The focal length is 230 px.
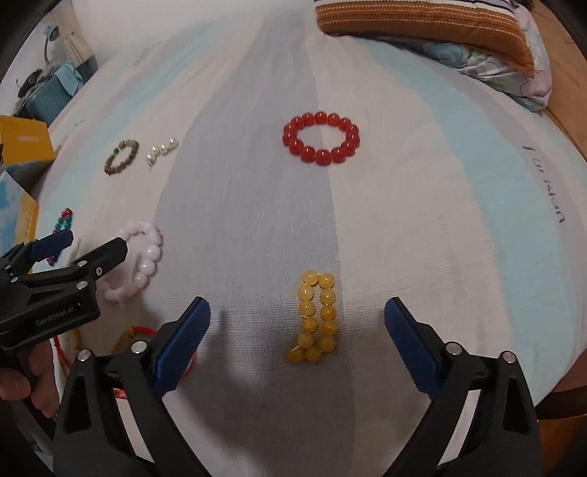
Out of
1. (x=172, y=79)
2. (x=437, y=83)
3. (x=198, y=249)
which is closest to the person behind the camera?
(x=198, y=249)

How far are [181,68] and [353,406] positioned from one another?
65.9cm

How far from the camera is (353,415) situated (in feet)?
0.340

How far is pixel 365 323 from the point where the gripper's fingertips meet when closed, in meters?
0.043

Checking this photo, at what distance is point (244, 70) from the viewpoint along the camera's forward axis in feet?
1.026

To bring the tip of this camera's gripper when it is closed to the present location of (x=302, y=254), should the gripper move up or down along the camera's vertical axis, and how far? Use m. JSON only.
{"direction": "up", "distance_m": 0.027}

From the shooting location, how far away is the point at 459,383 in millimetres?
45

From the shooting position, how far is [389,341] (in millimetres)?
123

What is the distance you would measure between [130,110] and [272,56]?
30.5cm

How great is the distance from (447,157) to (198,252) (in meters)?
0.247

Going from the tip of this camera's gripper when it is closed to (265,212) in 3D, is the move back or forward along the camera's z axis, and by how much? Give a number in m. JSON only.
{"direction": "forward", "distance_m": 0.035}

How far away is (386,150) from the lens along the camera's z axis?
0.192 m

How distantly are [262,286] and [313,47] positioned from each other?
0.529 m

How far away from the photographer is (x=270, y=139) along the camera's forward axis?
0.202 m

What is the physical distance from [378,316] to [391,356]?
28 mm

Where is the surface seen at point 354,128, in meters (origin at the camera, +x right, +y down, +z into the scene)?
(0.054, -0.108, 0.198)

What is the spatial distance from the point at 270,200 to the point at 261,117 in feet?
0.384

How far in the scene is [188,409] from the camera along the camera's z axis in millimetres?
103

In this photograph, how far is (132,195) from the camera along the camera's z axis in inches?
7.04

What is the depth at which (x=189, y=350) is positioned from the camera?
83mm

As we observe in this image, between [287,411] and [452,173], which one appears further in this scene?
[452,173]

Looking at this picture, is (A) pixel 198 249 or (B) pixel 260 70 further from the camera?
(B) pixel 260 70

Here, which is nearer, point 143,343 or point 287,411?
point 143,343

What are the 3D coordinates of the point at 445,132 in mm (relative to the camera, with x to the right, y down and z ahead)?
(176, -128, 208)

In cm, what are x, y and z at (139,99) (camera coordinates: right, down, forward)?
(-33.2, -28.8, 31.1)

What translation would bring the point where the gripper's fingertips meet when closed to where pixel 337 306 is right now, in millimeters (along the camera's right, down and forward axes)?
(22, 5, 6)

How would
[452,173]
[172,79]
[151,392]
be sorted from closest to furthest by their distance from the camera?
[151,392] → [452,173] → [172,79]
